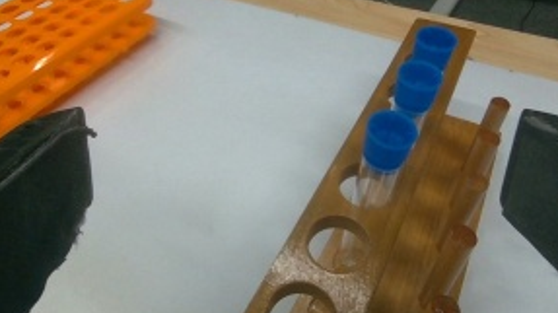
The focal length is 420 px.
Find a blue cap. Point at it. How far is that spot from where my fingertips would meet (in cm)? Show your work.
Where the fingertips would meet: at (285, 125), depth ≈ 11.2 cm
Blue cap: at (391, 135), depth ≈ 14.2 cm
Forward = object depth - fingertip depth = 14.2 - 11.2 = 3.0 cm
Right of the fingertips ≈ 3.8 cm
Down from the fingertips ≈ 0.5 cm
Distance = √(forward² + right² + down²) = √(3.0² + 3.8² + 0.5²) = 4.9 cm
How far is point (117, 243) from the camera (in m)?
0.26
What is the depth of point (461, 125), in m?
0.28
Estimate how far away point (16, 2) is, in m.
0.41
